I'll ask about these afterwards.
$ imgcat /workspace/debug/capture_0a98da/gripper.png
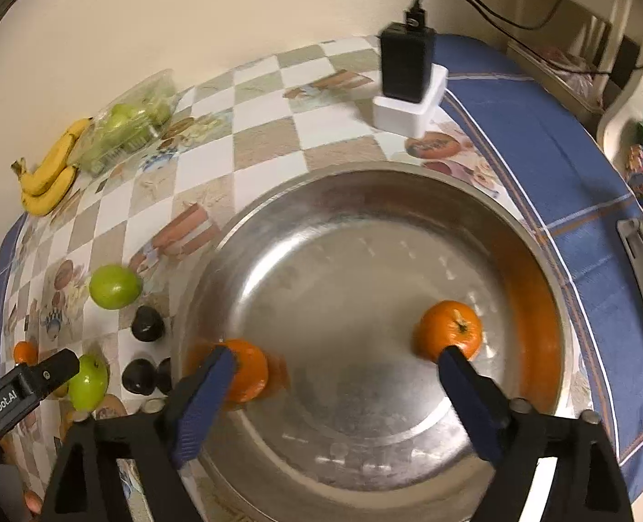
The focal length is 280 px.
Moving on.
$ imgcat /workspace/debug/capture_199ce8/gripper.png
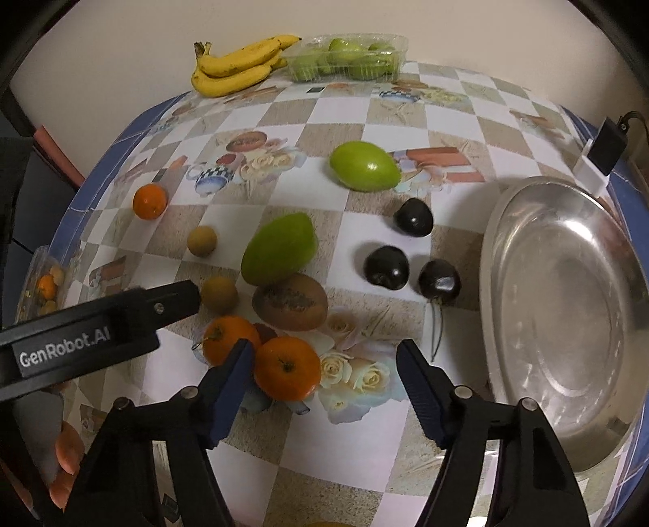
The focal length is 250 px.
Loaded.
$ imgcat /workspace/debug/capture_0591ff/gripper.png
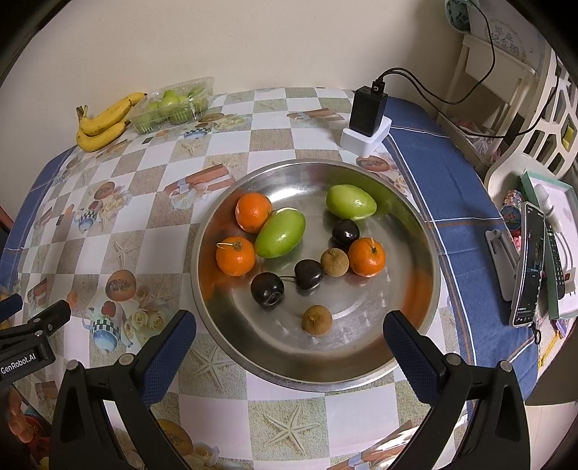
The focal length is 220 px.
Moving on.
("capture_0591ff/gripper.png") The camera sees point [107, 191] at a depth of twenty-seven centimetres.
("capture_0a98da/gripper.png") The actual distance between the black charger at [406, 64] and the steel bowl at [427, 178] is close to ten centimetres.
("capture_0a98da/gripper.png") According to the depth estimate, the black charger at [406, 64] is seventeen centimetres from the camera.
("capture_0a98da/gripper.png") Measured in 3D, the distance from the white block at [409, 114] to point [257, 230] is sixteen centimetres.
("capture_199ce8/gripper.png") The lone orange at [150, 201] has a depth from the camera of twenty centimetres.
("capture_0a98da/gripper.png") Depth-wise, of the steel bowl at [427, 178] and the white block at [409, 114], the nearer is the steel bowl.
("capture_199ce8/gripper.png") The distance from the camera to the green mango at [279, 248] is fourteen centimetres.
